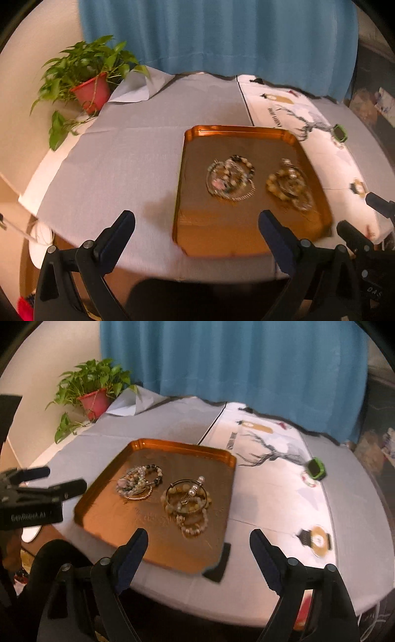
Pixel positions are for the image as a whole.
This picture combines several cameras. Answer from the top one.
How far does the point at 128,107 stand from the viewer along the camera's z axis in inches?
18.06

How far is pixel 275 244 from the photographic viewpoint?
76 mm

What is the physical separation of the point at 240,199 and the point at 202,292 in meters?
0.15

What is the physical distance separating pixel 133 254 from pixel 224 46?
0.68 meters

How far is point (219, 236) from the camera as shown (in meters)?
0.19

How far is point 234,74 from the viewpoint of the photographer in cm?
53.6

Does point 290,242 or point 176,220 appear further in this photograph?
point 176,220

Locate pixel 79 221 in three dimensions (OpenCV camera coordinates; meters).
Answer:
(-0.218, 0.100, 0.208)

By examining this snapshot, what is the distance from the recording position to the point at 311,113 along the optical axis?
0.40 m

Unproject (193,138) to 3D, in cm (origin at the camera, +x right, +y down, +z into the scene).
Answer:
(-0.6, -6.4, 32.4)

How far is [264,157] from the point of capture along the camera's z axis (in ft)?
0.91

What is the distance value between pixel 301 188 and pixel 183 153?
0.23 metres

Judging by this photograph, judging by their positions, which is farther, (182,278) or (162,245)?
(162,245)

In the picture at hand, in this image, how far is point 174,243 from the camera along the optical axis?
0.592 ft

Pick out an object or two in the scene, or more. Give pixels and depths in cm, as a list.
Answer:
- red pot (90,91): 37.5 cm
- copper tray (234,129): 32.3 cm

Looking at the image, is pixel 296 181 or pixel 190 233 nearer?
pixel 190 233

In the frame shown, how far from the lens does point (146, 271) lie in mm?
165

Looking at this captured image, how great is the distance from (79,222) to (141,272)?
0.15 m
